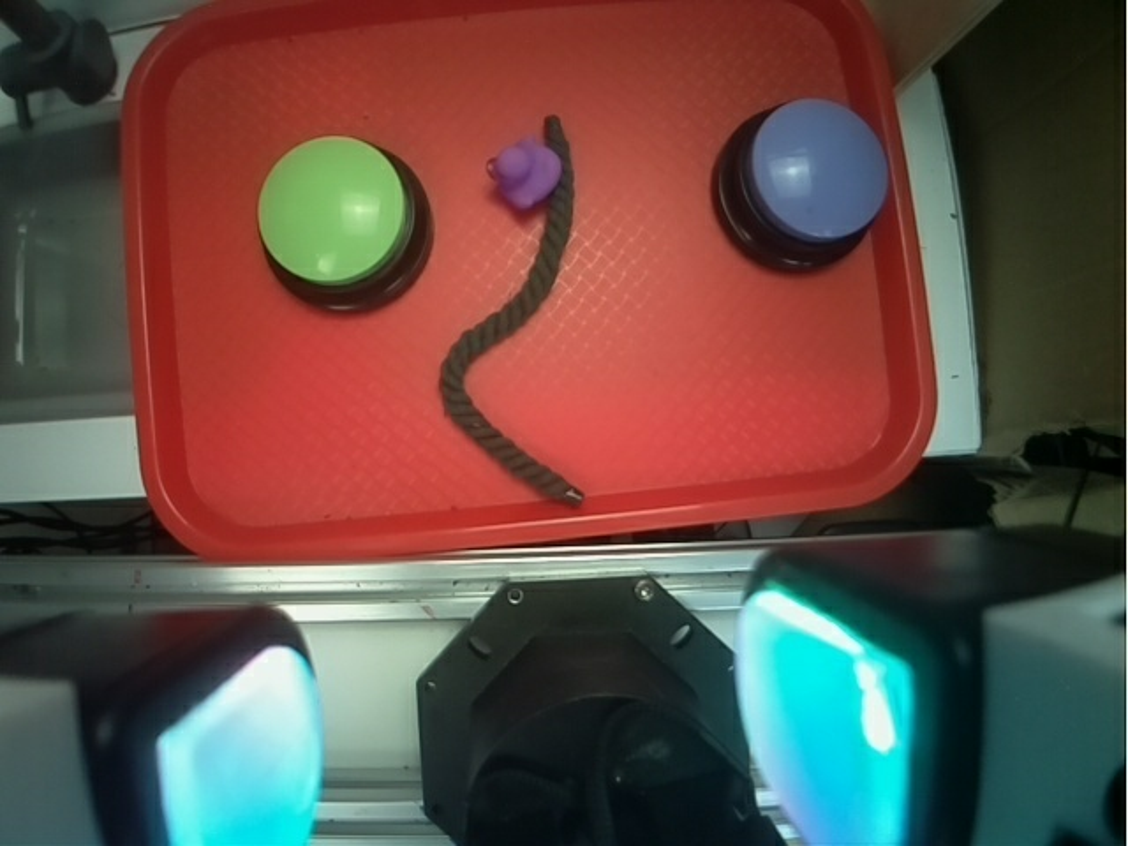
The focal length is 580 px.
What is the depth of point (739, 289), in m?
0.30
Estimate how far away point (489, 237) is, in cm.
30.2
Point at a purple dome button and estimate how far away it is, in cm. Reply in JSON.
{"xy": [806, 171], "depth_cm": 27.3}
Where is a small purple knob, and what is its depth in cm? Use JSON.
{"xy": [527, 171], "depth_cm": 27.6}
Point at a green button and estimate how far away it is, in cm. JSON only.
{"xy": [335, 207], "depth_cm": 26.4}
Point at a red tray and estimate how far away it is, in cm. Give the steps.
Location: (741, 443)
Edges: (130, 289), (916, 245)
Size in the image = √((916 − 130)² + (289 − 245)²) = 787 px
Physical size ≈ 41.1 cm
Depth = focal length × physical size ÷ size in the image = 580 × 41.1 ÷ 787 = 30.3 cm
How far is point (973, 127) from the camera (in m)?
0.30
